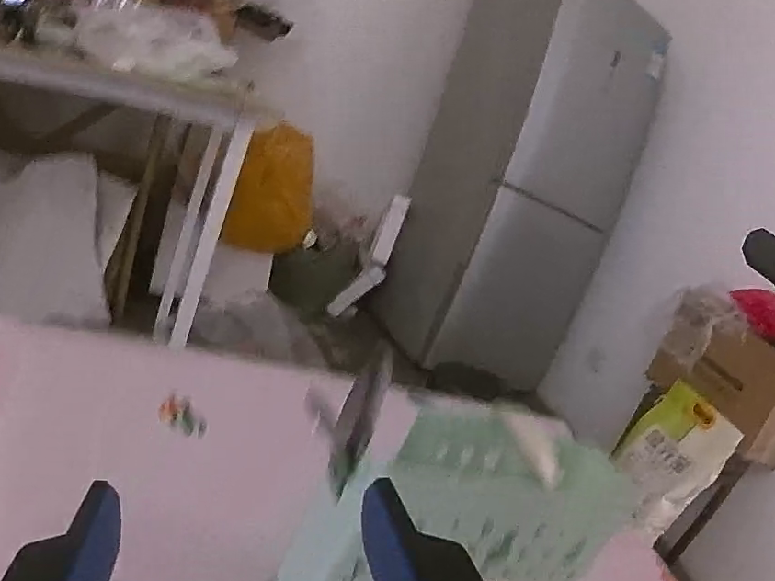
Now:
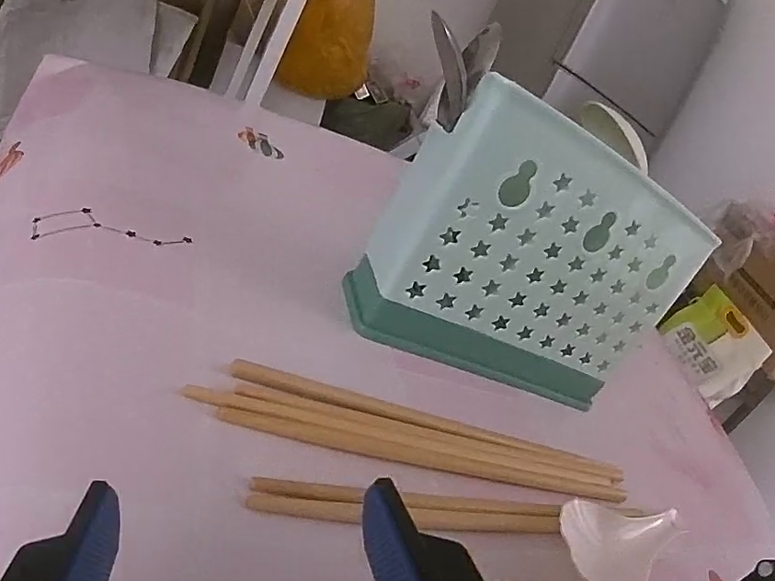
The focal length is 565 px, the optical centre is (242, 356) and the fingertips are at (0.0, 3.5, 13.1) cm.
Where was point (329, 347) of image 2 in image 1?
out of view
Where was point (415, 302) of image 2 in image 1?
out of view
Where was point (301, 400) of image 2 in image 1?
out of view
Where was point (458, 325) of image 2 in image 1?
out of view
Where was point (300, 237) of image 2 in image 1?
[218, 549]
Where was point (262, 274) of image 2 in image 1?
out of view
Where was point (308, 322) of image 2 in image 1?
out of view
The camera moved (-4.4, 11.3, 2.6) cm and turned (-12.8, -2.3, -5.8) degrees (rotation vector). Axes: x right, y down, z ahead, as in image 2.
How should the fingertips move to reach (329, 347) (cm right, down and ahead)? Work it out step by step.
In image 1: out of view, so can't triangulate
Depth by eye ~ 26.0 cm
Right of the camera = (x - centre x) * depth / focal length = (329 - 242) * 26.0 / 565 = 4.0 cm
Down from the camera = (y - centre y) * depth / focal length = (347 - 356) * 26.0 / 565 = -0.4 cm
Offset = (right, down, depth) - fingertips = (4.0, -0.4, 26.0) - (0.0, 3.5, 13.1) = (4.0, -3.9, 12.9) cm
Between the fingers? no
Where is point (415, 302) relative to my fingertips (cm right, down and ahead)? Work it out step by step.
In image 1: out of view, so can't triangulate
Depth by eye ~ 26.8 cm
Right of the camera ~ 8.5 cm
Down from the camera ~ -2.6 cm
Offset = (right, down, depth) - fingertips = (8.5, -2.6, 26.8) - (0.0, 3.5, 13.1) = (8.5, -6.1, 13.7) cm
Between the fingers? no
